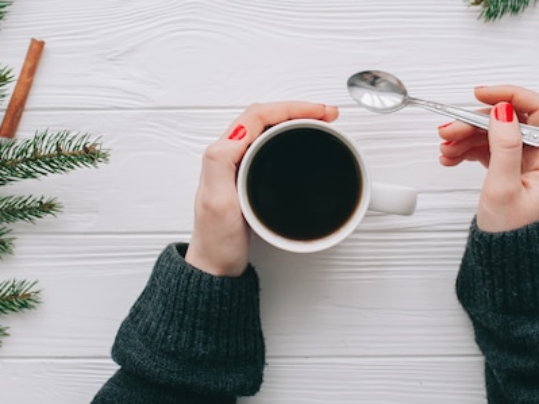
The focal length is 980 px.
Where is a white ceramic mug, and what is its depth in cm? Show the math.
Pixel: (311, 187)
Edge pixels: (238, 174), (415, 203)
Apparent span = sqrt((415 - 238)^2 + (203 - 174)^2) = 179 px
Actual span: about 11.7 cm
Distance = focal length * actual span / apparent span = 980 * 11.7 / 179 = 64.1 cm
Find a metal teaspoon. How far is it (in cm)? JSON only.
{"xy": [397, 99], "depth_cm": 68.3}
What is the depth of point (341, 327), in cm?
70.4
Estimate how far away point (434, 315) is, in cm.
70.4
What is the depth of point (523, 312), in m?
0.64
